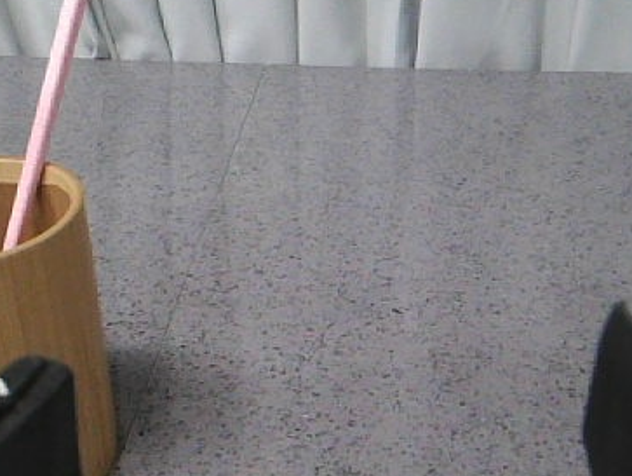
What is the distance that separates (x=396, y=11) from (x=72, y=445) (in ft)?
2.254

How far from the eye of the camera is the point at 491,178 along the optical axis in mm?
605

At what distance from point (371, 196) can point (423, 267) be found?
8.9 cm

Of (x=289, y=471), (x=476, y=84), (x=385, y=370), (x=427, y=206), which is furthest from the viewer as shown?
(x=476, y=84)

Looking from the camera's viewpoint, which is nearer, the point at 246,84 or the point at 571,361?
the point at 571,361

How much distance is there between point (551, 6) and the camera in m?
0.747

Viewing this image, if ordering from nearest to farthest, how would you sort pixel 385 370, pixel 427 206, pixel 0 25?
1. pixel 385 370
2. pixel 427 206
3. pixel 0 25

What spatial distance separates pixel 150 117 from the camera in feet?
2.264

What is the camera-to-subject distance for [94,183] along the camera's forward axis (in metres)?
0.600

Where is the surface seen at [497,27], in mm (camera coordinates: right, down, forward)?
(162, -189, 759)

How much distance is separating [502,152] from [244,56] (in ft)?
0.905

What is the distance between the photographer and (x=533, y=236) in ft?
1.778

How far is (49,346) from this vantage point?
0.321 m

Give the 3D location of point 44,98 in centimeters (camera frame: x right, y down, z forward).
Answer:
(-10.9, -5.6, 34.0)

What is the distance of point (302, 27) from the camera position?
76.9 cm

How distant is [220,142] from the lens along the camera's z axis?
654 mm

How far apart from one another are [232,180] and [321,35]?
9.04 inches

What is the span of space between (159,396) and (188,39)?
0.445m

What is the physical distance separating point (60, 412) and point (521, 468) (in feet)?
1.018

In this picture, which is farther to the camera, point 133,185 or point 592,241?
point 133,185

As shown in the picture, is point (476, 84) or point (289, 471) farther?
point (476, 84)

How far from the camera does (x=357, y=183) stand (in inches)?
23.57

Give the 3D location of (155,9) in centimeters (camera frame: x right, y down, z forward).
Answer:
(-14.7, -20.9, 77.4)
